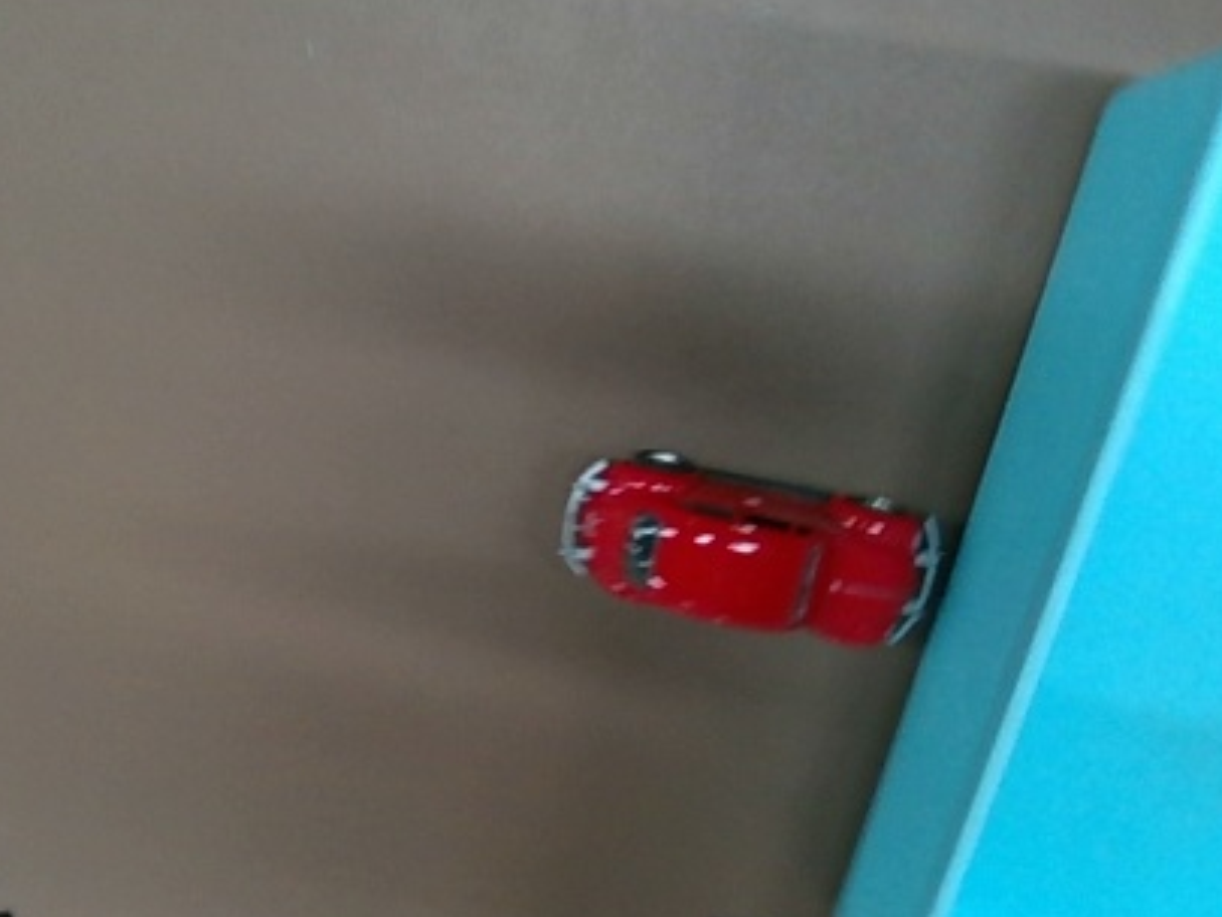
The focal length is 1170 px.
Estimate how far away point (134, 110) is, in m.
0.36
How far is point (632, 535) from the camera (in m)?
0.36
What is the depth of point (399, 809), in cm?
43.4
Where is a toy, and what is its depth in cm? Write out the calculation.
Pixel: (707, 544)
Edge pixels: (565, 510), (934, 590)
Span in the image = sqrt((934 - 565)^2 + (590 - 510)^2) = 378 px
Physical span ≈ 11.7 cm
Distance = focal length * physical span / span in the image = 1170 * 11.7 / 378 = 36.2 cm
